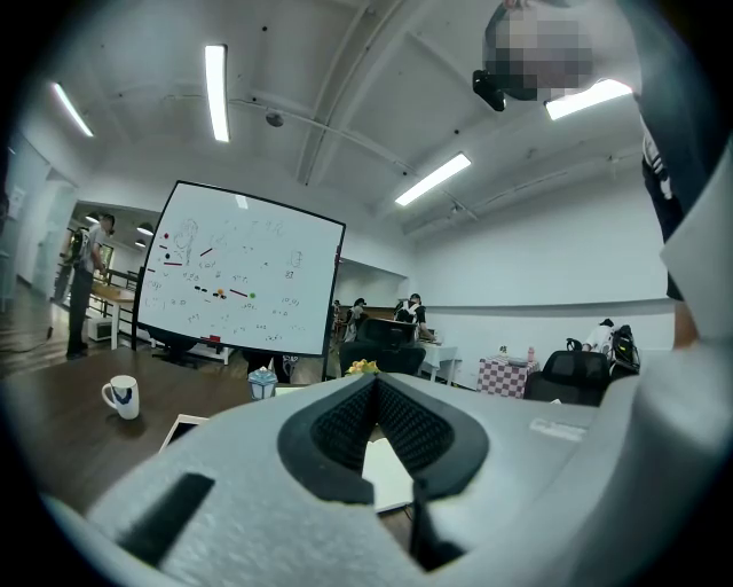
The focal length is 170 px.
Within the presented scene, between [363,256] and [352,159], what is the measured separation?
1766mm

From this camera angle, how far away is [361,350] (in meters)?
0.91

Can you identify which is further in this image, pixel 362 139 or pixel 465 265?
pixel 465 265

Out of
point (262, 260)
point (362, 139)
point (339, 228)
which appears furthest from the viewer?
point (362, 139)

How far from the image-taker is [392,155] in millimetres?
2171

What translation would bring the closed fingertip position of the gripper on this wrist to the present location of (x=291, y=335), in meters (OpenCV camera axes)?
(-0.471, 0.205, 0.838)

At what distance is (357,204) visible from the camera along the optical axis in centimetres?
341.1

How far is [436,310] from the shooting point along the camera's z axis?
330.7 centimetres

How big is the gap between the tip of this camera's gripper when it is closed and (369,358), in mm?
876

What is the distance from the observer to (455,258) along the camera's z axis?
3.07m

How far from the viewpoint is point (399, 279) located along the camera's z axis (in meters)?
4.24

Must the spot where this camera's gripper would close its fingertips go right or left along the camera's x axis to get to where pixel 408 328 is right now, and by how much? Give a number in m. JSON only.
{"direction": "right", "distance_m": 0.200}

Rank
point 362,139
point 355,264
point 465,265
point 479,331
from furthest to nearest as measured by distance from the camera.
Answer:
point 355,264, point 465,265, point 479,331, point 362,139

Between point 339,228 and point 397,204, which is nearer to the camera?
point 339,228

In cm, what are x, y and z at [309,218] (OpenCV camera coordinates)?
(-39.1, -47.2, 103.4)

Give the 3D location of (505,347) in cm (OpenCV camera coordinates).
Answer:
(193.0, 80.9, 203.6)

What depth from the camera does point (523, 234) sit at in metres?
2.01

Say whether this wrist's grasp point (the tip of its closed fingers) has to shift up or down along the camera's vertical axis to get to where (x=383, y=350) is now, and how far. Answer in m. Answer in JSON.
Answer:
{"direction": "down", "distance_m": 0.259}

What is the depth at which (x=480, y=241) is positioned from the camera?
2647mm

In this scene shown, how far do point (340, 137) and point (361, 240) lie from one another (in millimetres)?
1884

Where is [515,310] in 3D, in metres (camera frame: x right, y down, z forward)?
(2.099, 0.271, 2.057)

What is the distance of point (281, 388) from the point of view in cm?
54.8

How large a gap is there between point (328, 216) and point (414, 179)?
1682mm

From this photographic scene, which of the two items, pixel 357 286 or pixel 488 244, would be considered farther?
pixel 357 286

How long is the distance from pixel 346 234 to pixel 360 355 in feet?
9.22

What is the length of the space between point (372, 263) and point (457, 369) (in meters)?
2.58

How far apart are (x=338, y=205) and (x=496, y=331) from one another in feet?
11.74
